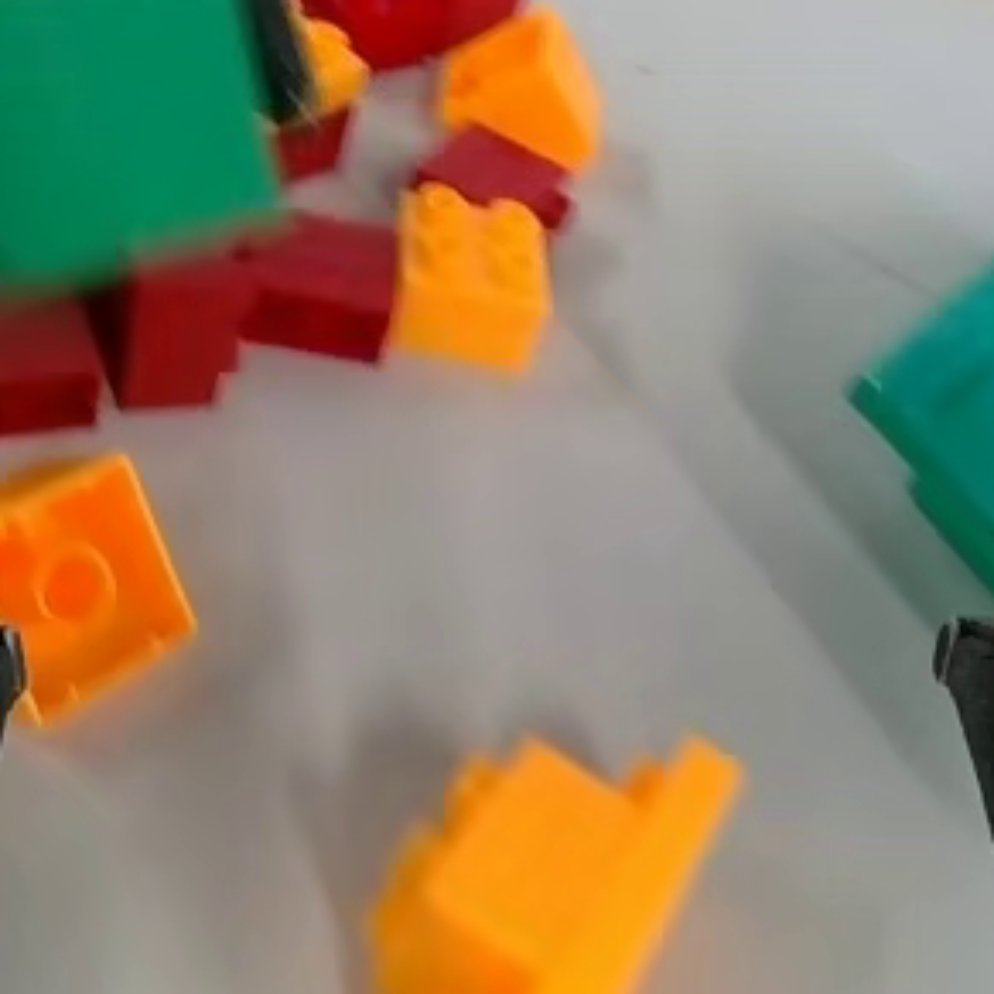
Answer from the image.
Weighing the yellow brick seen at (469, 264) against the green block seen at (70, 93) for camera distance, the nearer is the green block.
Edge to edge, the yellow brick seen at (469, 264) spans 1.2 inches.
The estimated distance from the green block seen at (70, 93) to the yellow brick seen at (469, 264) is 5.6 inches.
